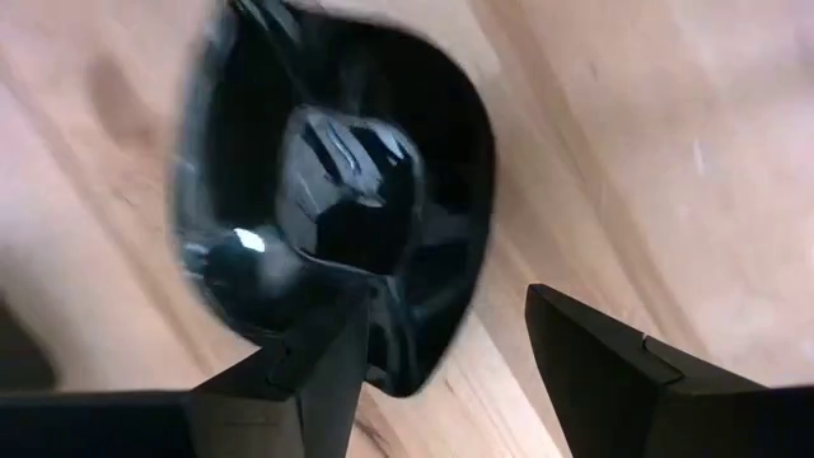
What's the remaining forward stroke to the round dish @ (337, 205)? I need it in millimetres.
19 millimetres.
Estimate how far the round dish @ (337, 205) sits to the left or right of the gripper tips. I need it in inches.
1.3 inches to the left.
